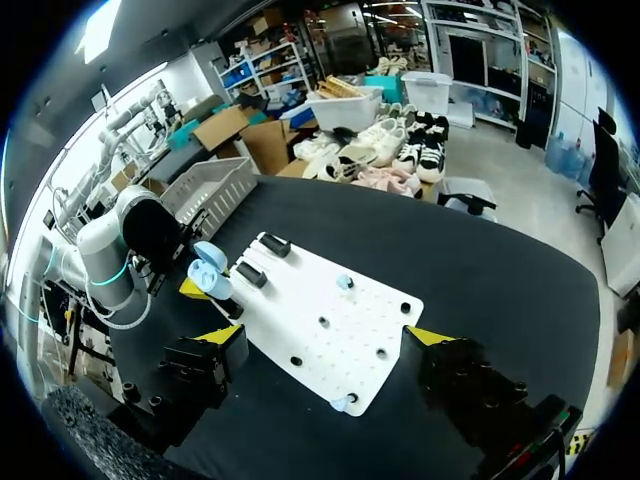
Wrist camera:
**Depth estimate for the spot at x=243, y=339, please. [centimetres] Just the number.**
9.8

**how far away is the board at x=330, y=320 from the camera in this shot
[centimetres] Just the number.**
25.2

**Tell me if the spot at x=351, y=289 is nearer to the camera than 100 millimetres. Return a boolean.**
false

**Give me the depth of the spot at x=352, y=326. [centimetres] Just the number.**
24.1

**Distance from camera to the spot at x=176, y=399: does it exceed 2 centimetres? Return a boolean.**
true

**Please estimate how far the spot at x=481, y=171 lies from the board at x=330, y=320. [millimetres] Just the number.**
1950

